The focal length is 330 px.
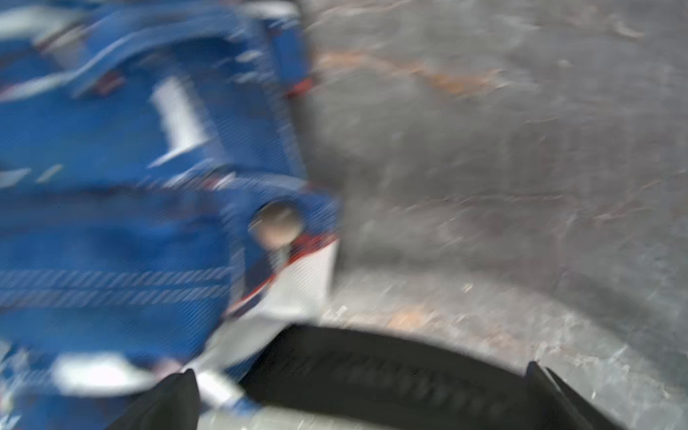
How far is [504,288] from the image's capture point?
0.15 m

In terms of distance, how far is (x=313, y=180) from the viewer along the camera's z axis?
151 mm

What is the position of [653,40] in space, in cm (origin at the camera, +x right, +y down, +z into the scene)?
(12.4, -6.5, 12.9)

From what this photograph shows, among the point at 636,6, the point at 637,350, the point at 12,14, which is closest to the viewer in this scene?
the point at 12,14

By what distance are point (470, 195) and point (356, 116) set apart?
6.0 centimetres

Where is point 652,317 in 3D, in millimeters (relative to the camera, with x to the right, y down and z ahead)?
(140, 44, 145)

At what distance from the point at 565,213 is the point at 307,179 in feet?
0.38

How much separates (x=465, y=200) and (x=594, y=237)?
5.9cm

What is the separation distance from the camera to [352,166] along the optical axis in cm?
14.8

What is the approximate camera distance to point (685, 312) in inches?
5.66

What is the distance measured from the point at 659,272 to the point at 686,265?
1.1cm

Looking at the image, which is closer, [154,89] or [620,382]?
[154,89]

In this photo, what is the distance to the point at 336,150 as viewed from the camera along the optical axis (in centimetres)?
14.8

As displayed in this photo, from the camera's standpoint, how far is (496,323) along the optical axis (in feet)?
0.50

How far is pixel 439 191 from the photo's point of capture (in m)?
0.15

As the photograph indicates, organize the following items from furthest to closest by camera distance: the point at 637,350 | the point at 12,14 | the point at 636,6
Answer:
the point at 637,350, the point at 636,6, the point at 12,14

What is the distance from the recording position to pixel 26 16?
10.6cm

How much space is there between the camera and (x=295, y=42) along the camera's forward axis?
0.458 ft

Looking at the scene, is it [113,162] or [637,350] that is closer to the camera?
[113,162]

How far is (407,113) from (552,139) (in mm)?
62

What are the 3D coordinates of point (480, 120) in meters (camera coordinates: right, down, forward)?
(0.058, -0.038, 0.140)

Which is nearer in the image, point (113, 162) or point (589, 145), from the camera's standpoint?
point (113, 162)

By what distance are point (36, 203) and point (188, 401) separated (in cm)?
8.6
